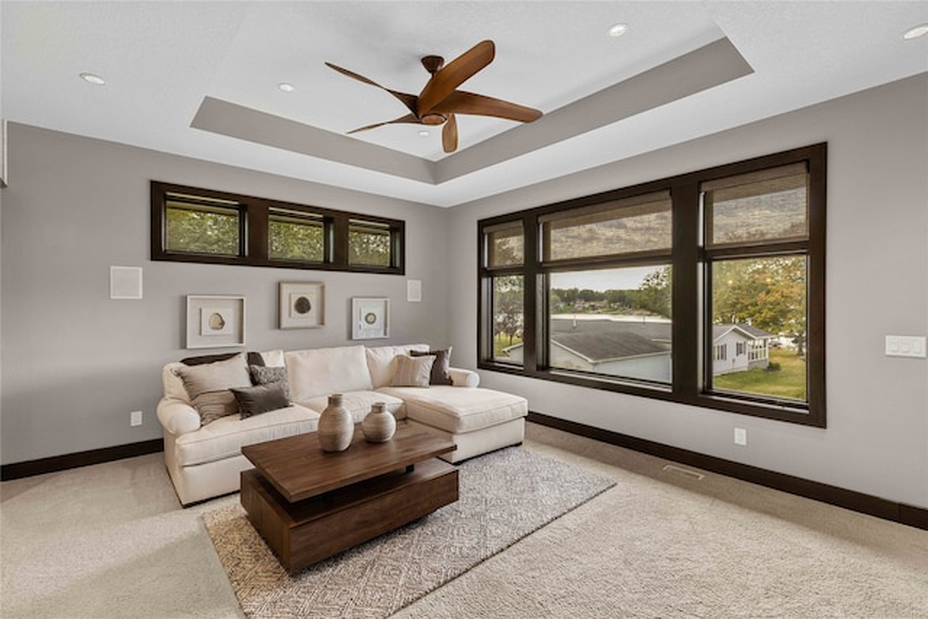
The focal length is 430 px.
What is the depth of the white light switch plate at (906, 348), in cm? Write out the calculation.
Endpoints: (884, 346), (927, 347)
Actual size: about 26.3 cm
Size in the image = sqrt((927 - 884)^2 + (347 - 346)^2) = 43 px
Distance from the camera = focal length * actual size / size in the image = 430 * 26.3 / 43 = 263.0 cm
